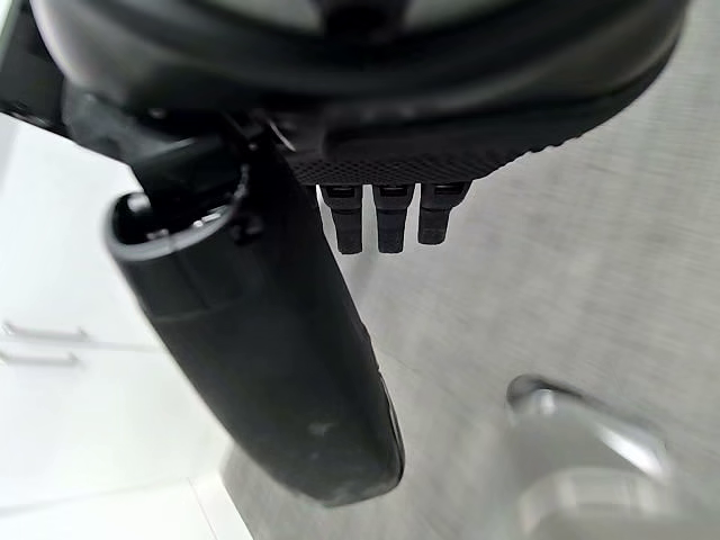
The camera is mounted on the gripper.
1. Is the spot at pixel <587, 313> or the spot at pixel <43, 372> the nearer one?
the spot at pixel <587, 313>
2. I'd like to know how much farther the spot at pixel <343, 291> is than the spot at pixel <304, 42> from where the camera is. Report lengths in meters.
0.024 m
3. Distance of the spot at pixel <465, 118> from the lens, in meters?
0.052 m
